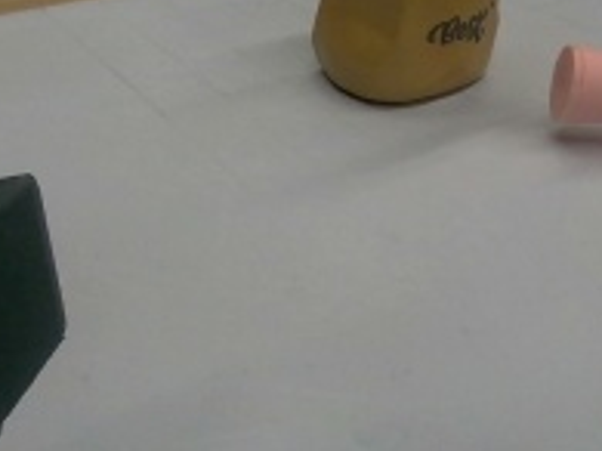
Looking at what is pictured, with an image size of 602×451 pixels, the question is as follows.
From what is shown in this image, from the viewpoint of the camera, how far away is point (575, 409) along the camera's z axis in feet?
0.538

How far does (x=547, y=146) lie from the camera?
269 mm

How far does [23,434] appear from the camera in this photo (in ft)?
0.533

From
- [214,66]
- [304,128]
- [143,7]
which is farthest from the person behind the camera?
[143,7]

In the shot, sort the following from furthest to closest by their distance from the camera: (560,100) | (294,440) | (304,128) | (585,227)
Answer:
1. (304,128)
2. (560,100)
3. (585,227)
4. (294,440)

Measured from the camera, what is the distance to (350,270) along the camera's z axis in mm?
208

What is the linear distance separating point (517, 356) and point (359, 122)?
0.137 m

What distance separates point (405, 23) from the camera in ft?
0.888

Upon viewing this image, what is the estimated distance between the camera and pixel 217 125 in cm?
28.3

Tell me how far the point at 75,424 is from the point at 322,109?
175 millimetres

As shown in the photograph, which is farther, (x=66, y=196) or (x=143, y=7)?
(x=143, y=7)

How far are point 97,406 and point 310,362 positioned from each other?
0.177 feet

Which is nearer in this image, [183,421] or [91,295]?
[183,421]

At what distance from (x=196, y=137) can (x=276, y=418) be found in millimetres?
143

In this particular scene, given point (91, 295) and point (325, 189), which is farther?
point (325, 189)

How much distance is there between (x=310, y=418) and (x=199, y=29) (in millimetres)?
260

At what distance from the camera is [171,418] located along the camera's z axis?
0.542 ft

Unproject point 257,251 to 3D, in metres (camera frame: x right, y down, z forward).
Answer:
(-0.013, 0.009, 0.216)

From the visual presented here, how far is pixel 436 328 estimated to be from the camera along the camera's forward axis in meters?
0.188

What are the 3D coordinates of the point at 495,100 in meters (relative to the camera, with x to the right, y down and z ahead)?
(0.090, -0.057, 0.302)

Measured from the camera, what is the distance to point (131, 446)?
0.522ft

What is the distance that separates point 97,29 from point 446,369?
0.911 ft

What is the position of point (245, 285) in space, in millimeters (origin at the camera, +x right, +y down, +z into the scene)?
(-16, 18, 203)
